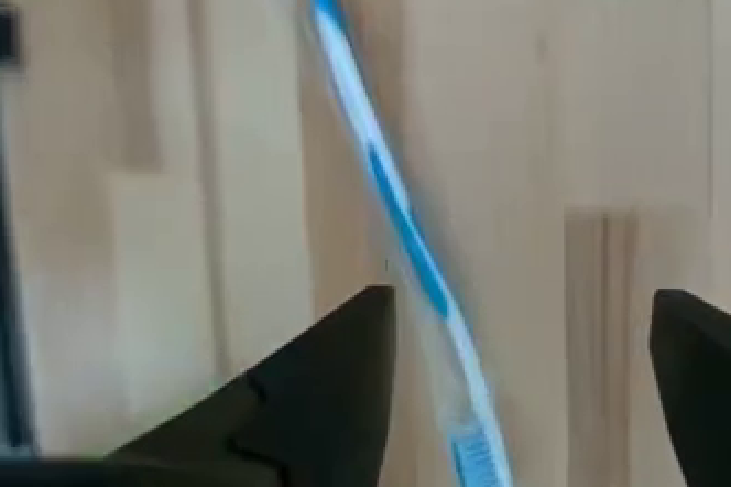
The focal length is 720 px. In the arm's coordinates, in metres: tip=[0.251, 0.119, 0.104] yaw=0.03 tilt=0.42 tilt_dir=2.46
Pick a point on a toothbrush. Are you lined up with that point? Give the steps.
Toothbrush: at (472, 424)
Spot straight below the gripper: (613, 223)
Error right in the image ≈ -0.045 m
Error up in the image ≈ -0.070 m
Image right, in the arm's axes = (cos(yaw), sin(yaw)) = (cos(0.03), sin(0.03)) = (1.000, 0.030)
Image up, in the arm's axes = (-sin(yaw), cos(yaw)) = (-0.030, 1.000)
Move = error right * image right + error up * image up = -0.045 * (1.000, 0.030) + (-0.070) * (-0.030, 1.000) = (-0.043, -0.071) m
New position = tip + move = (0.251, 0.119) + (-0.043, -0.071) = (0.208, 0.048) m
Distance to move = sqrt((-0.043)^2 + (-0.071)^2) = 0.083 m
Lined up (within 0.02 m)? 0.083 >= 0.02, so no
